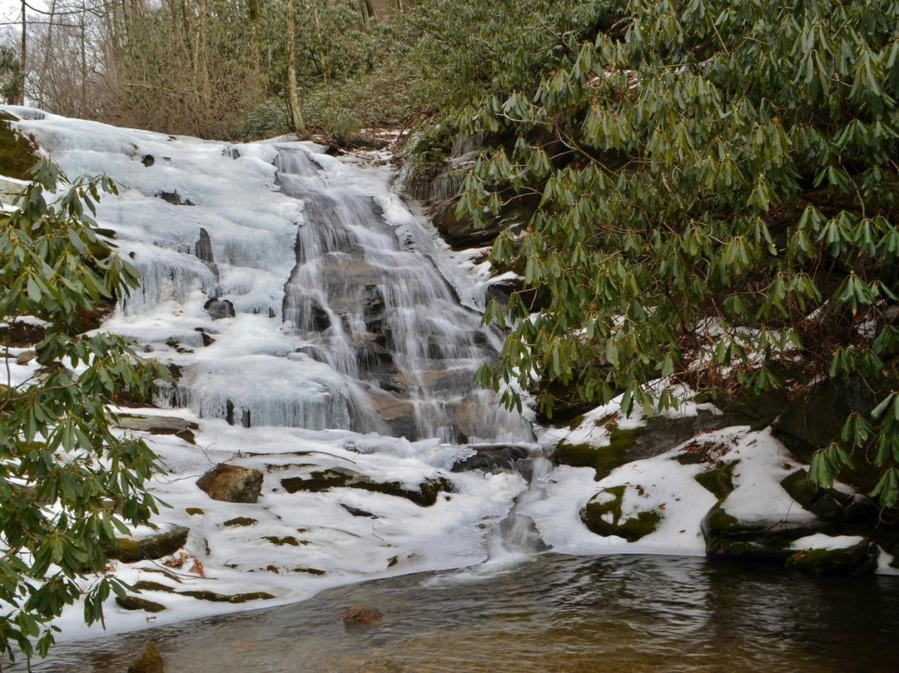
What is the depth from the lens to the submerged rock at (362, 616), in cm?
612.5
